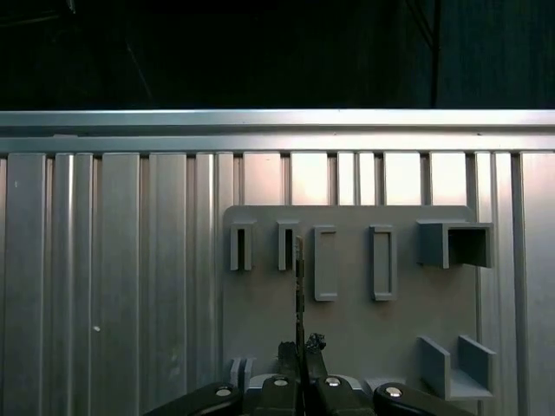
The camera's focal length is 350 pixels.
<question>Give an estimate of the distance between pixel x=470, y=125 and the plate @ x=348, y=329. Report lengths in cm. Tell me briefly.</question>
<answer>Around 20.3 centimetres, point to point.</answer>
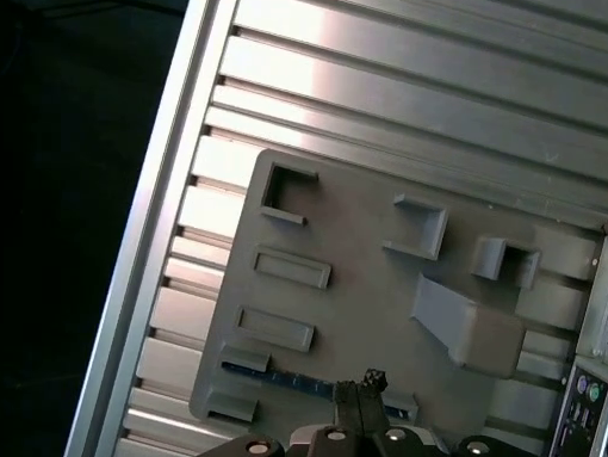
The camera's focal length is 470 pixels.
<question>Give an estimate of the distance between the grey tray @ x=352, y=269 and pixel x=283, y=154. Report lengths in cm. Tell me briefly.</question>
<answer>Around 10.0 centimetres, point to point.</answer>
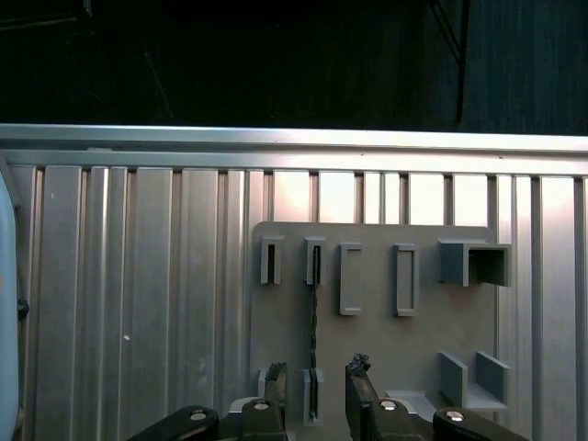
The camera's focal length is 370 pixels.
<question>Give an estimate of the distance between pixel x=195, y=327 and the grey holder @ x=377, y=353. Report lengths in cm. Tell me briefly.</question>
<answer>Around 15.6 centimetres, point to point.</answer>
